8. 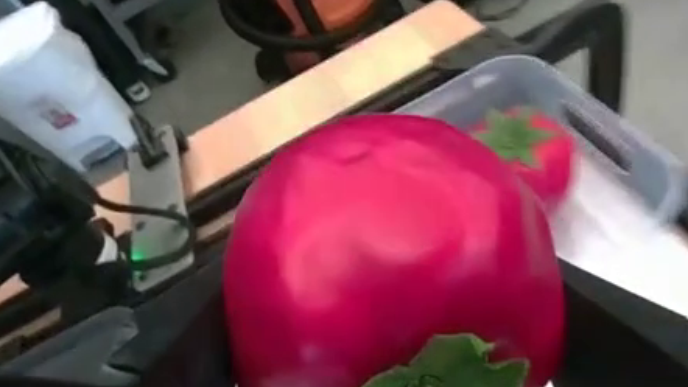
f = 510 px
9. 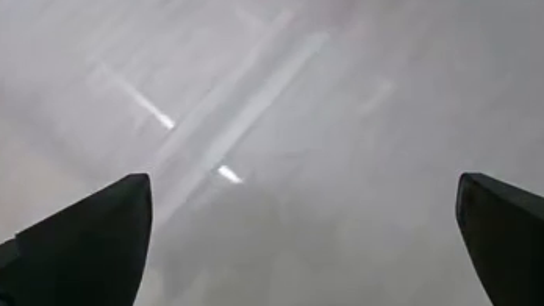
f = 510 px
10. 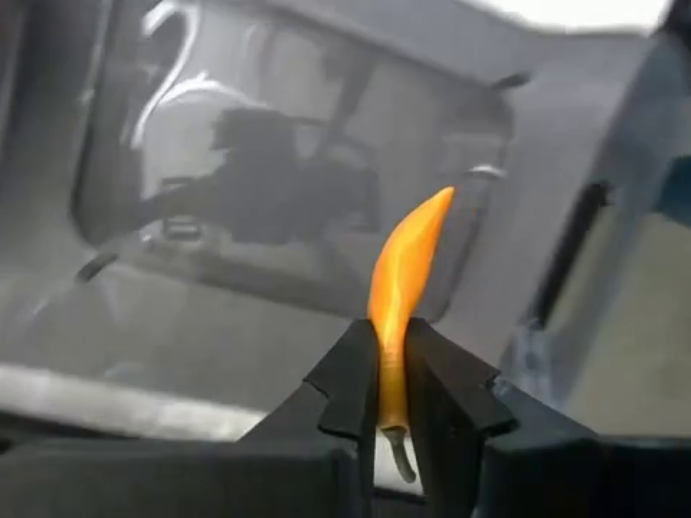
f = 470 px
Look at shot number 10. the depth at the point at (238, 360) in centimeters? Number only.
22.1
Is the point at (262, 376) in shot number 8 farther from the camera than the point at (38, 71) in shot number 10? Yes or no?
no
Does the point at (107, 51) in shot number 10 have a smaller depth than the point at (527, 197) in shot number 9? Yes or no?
no
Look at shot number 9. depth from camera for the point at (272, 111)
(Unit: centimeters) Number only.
28.6
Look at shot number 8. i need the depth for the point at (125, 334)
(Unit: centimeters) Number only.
6.8
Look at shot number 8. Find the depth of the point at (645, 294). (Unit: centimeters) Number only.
26.4
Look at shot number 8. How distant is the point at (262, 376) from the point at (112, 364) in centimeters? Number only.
3.0
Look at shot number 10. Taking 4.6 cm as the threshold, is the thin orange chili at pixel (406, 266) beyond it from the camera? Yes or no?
yes
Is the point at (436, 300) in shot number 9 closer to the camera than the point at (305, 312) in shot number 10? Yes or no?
no
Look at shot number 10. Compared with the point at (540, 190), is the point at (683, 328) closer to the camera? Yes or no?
no
